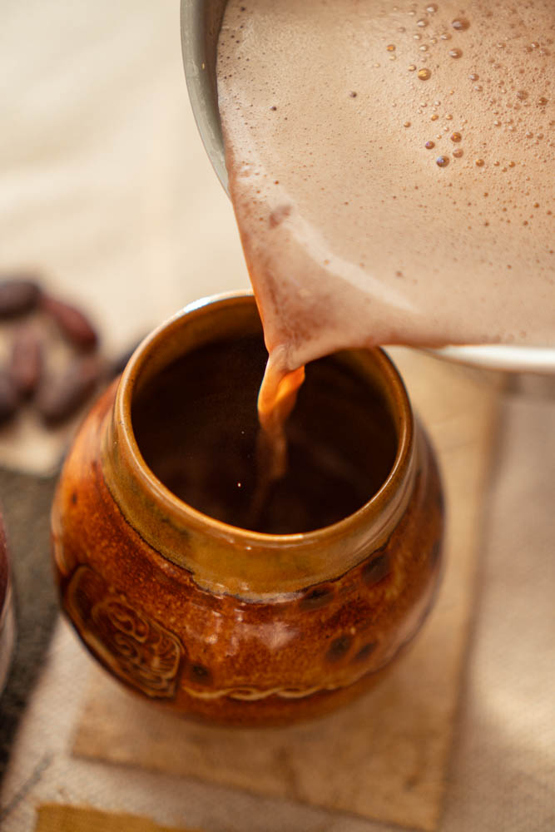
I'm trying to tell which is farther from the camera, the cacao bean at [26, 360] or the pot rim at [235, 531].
The cacao bean

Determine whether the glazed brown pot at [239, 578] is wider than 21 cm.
No

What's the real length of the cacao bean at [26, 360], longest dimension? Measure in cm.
Roughly 2.4 cm

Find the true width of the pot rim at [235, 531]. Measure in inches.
Roughly 2.8 in

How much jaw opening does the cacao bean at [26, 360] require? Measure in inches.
Roughly 0.4 in

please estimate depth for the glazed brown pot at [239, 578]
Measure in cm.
Roughly 31.2 cm

